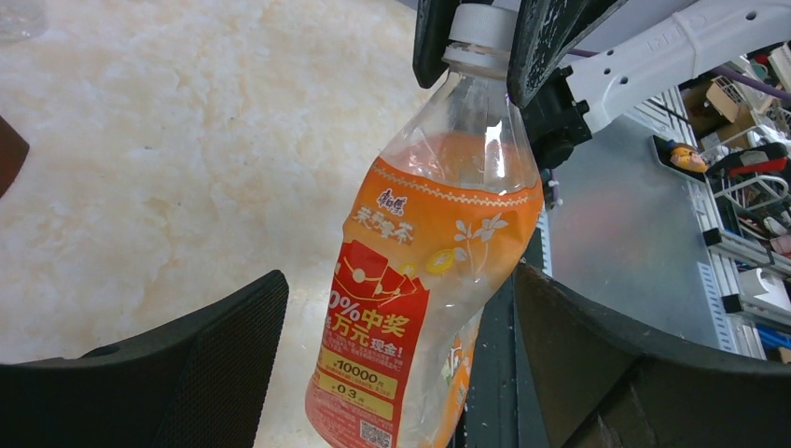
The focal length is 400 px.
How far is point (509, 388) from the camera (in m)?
0.425
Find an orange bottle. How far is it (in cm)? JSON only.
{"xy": [440, 223], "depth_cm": 12.6}
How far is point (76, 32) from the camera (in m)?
0.371
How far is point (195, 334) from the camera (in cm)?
8.4
